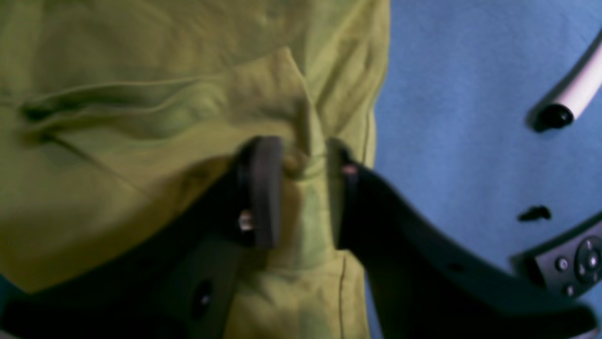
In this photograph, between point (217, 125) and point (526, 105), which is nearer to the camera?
point (217, 125)

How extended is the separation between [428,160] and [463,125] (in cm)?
3.4

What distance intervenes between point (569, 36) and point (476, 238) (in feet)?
0.503

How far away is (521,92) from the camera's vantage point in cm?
17.1

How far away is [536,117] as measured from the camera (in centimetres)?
17.0

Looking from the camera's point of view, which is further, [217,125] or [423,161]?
[423,161]

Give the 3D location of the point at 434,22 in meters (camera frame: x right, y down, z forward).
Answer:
(0.089, -0.098, 0.171)

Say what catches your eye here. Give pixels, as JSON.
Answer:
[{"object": "shirt", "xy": [141, 71]}]

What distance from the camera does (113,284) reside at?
50 millimetres

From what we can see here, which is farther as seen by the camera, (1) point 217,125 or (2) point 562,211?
(2) point 562,211

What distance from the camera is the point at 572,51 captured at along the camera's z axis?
17.2 cm

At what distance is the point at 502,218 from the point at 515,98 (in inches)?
3.16

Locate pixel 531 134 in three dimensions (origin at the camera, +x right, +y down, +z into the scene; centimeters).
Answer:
(15.3, -2.4, 17.0)

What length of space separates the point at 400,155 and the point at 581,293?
138mm

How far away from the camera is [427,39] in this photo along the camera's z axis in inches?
6.71

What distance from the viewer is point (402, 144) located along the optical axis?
16.7cm

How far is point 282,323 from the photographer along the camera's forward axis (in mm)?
147

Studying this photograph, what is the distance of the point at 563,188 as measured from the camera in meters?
0.169
